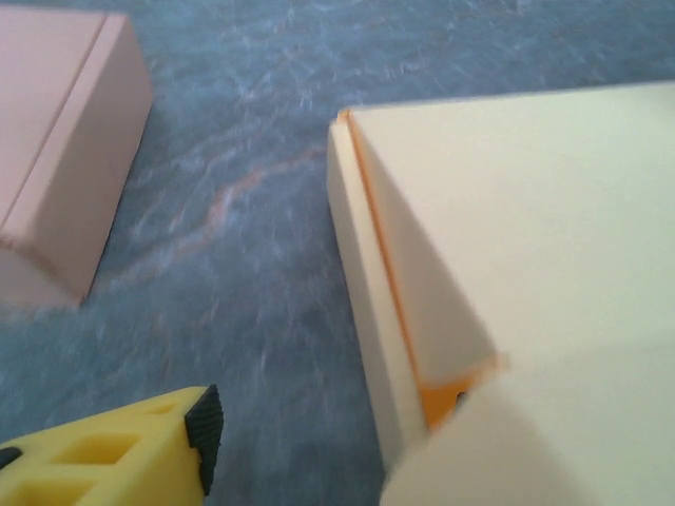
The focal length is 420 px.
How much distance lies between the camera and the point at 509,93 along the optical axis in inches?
8.11

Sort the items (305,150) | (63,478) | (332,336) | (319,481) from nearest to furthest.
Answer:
(63,478) < (319,481) < (332,336) < (305,150)

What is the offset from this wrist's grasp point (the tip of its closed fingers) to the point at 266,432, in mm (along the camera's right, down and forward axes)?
(-21, 20, 33)

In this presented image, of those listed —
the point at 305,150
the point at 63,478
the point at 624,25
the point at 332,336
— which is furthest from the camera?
the point at 624,25

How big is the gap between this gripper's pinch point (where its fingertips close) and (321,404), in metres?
0.040

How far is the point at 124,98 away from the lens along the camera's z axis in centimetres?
15.9

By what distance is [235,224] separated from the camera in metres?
0.162

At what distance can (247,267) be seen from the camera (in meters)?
0.153

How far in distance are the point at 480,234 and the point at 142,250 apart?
0.394ft

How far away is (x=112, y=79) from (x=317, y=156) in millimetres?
82

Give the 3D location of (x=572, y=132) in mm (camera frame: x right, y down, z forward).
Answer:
(73, -37, 125)

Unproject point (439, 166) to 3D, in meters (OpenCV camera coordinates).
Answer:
(0.029, -0.024, 0.114)

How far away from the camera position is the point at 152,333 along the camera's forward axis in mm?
140

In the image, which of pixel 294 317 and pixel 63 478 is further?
pixel 294 317

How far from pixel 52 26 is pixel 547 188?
0.177 metres

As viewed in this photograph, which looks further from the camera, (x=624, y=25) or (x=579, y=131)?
(x=624, y=25)

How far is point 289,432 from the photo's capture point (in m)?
0.127

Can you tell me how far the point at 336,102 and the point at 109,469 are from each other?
0.575 feet

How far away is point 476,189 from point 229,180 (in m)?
0.104

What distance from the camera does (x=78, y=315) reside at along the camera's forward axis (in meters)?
0.141

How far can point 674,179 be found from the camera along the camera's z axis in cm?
11.2

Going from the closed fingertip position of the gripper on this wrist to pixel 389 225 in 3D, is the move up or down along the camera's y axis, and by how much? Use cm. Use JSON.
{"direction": "up", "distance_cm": 4.2}

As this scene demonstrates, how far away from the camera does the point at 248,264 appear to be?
15.4 centimetres

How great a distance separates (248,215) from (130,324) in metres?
0.058

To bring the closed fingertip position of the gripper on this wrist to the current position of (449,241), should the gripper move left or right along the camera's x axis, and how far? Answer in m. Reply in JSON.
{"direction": "right", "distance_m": 0.026}

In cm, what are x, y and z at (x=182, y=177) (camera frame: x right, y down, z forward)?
(-6.2, -3.2, 17.2)

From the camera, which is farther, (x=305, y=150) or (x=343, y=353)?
(x=305, y=150)
